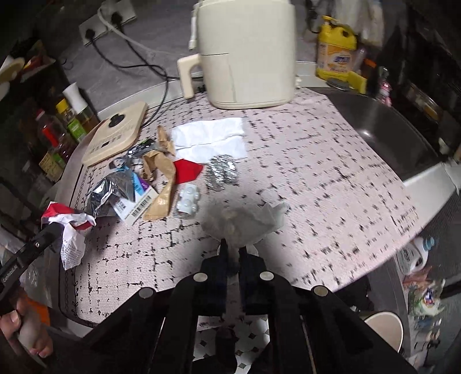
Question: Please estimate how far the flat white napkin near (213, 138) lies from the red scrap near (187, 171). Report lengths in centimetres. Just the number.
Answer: 6.9

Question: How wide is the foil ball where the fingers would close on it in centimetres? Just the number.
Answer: 4.3

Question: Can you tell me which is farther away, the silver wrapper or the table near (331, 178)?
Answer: table

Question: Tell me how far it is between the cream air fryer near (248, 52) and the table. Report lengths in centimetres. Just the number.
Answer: 25.7

